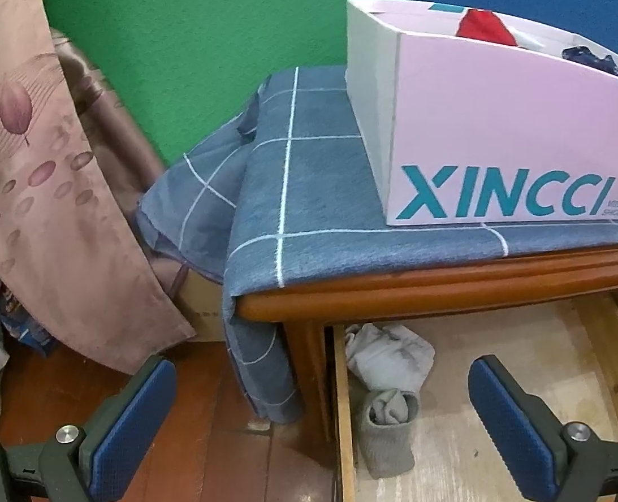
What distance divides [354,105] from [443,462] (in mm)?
370

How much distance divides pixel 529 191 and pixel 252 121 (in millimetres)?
397

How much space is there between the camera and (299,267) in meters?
0.181

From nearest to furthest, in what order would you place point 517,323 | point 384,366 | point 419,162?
point 419,162
point 384,366
point 517,323

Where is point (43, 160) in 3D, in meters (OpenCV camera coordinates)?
(-0.411, -0.141, 0.409)

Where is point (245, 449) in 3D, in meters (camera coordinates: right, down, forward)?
(-0.118, 0.353, 0.544)

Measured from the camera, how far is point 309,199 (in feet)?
0.749

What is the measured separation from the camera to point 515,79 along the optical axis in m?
0.133

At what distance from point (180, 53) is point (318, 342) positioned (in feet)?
1.694

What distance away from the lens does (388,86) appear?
6.23 inches

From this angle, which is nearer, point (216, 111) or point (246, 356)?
point (246, 356)

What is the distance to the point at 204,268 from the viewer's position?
528 millimetres

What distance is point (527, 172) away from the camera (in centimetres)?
17.3

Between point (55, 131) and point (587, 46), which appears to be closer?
point (587, 46)

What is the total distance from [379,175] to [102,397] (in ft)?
2.426

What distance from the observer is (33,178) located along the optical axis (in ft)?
1.328

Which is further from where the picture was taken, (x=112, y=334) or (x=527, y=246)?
(x=112, y=334)

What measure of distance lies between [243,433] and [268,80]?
588mm

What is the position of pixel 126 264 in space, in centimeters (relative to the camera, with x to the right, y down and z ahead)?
(-30.2, 2.2, 51.9)

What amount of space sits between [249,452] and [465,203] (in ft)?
1.830

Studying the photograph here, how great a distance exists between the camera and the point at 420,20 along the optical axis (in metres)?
0.291

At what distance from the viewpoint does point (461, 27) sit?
0.201m

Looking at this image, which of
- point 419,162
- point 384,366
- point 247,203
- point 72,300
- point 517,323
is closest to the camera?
point 419,162
